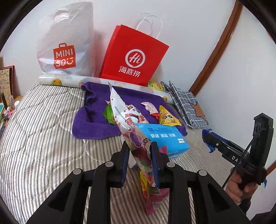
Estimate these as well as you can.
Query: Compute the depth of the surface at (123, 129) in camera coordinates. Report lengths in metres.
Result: Its depth is about 0.114 m.
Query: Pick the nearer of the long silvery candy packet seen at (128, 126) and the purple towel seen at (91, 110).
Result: It's the long silvery candy packet.
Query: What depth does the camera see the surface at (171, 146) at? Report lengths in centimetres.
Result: 22.3 cm or so.
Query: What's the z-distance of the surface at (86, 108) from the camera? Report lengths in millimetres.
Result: 235 mm, roughly.
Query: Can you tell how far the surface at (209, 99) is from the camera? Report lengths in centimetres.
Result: Around 66.6 cm.
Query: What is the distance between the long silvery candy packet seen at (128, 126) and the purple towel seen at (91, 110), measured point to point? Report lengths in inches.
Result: Around 6.9 in, point to point.
